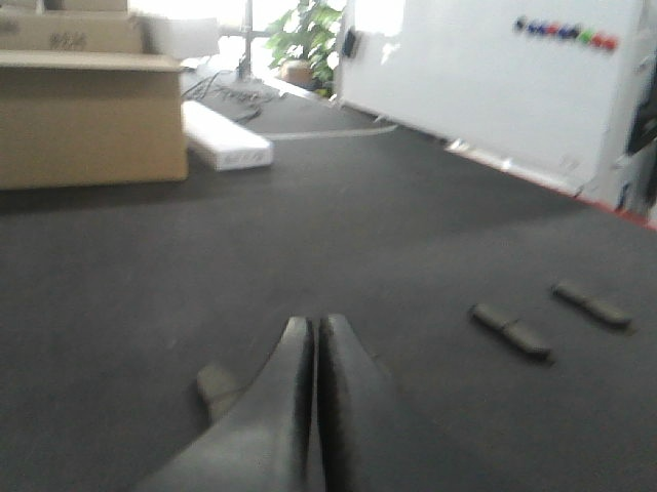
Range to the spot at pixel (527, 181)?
About 118.7 cm from the camera.
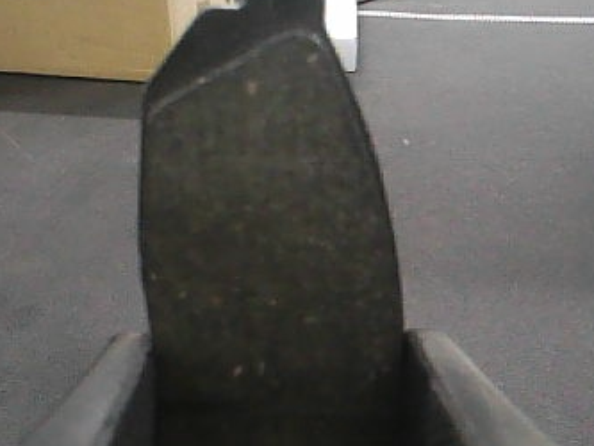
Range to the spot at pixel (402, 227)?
About 74.8 cm from the camera.
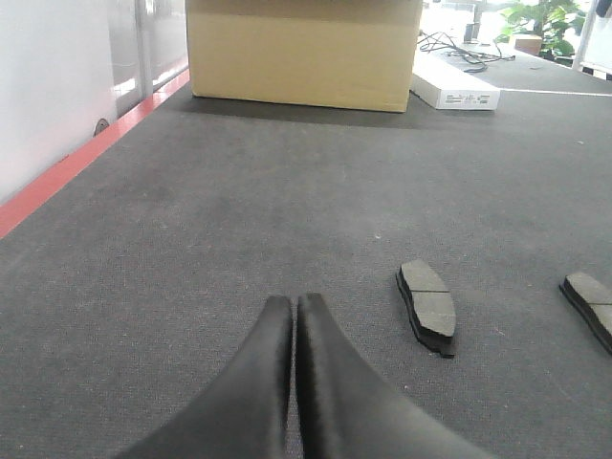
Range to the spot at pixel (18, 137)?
About 59.7 cm from the camera.
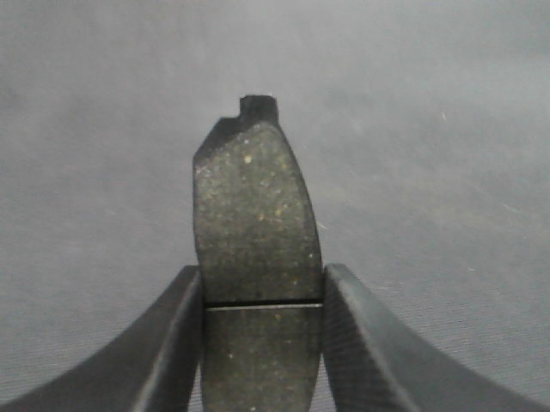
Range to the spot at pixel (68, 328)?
About 34.0 cm from the camera.
